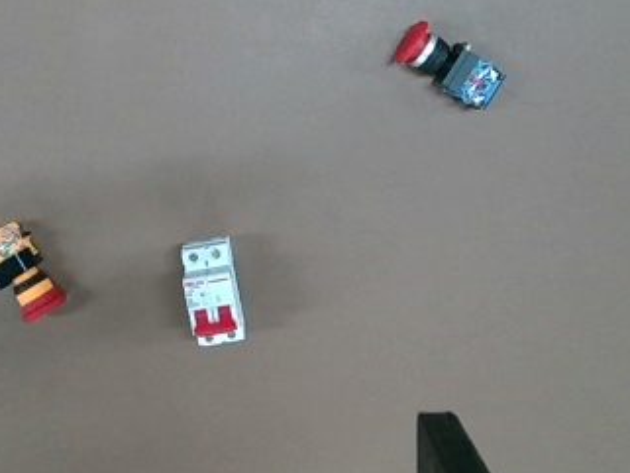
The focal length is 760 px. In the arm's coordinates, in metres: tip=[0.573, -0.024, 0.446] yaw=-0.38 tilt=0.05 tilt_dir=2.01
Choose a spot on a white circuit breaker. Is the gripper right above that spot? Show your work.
White circuit breaker: at (210, 291)
Spot straight below the gripper: (246, 180)
Error right in the image ≈ -0.025 m
Error up in the image ≈ -0.075 m
Image right, in the arm's axes = (cos(yaw), sin(yaw)) = (cos(-0.38), sin(-0.38)) = (0.929, -0.371)
Image up, in the arm's axes = (-sin(yaw), cos(yaw)) = (0.371, 0.929)
Move = error right × image right + error up × image up = -0.025 × (0.929, -0.371) + (-0.075) × (0.371, 0.929) = (-0.051, -0.060) m
New position = tip + move = (0.573, -0.024) + (-0.051, -0.060) = (0.522, -0.084) m
Length of the move = √((-0.051)² + (-0.060)²) = 0.079 m
Lined up (within 0.02 m)? 0.079 ≥ 0.02, so no
